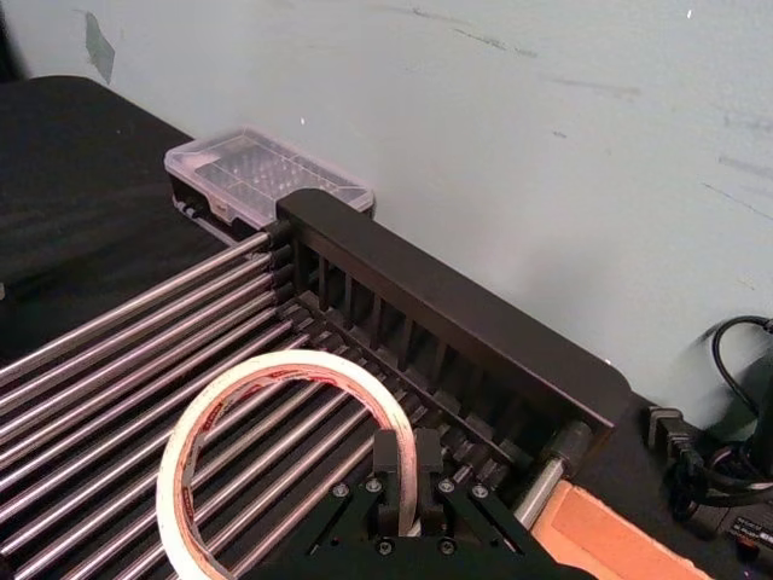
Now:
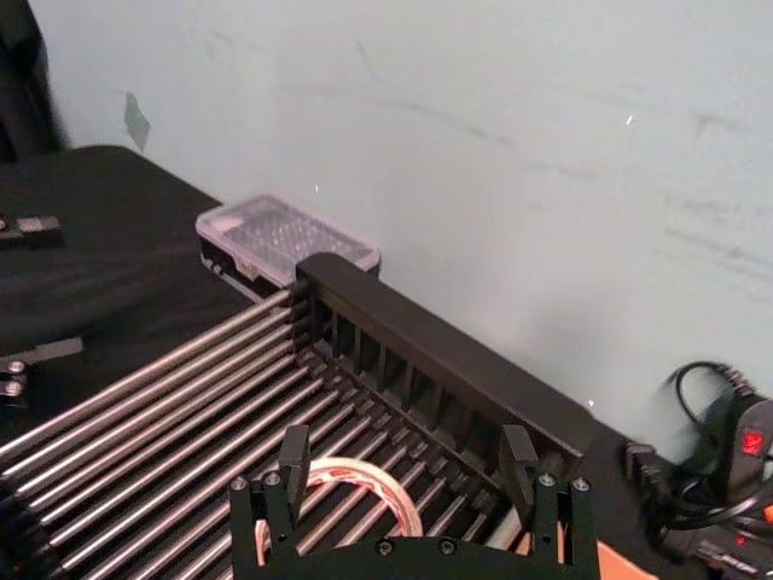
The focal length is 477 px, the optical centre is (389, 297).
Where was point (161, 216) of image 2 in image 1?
[129, 154]
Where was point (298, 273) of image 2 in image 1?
[280, 213]
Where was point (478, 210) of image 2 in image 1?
[490, 140]
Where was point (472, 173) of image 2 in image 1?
[484, 94]
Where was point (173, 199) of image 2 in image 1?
[143, 136]
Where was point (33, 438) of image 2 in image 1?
out of view
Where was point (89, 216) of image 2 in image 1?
[47, 153]
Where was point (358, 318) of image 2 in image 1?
[349, 265]
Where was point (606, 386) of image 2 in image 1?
[628, 343]
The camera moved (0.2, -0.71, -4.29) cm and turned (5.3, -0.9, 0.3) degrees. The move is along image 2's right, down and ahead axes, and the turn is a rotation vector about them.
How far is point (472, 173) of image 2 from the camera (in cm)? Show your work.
Same point in image 1: (484, 94)
Lens distortion: small
Corrected for the turn = (484, 94) rotated by (-5.3, 0.9, -0.3) degrees = (488, 143)
Disparity in y = 143 - 173 = -30 px
Pixels from centre = 143 - 297 = -154 px
Depth = (focal length * move down - pixels from centre * move ahead) / disparity = (477 * (-0.71) - (-154) * (-4.29)) / (-30) = (-338.67 - 660.66) / (-30) = -999.33 / (-30) = 33.3 cm
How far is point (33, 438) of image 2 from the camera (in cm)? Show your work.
Same point in image 1: out of view, so can't triangulate
Depth: about 23.1 cm
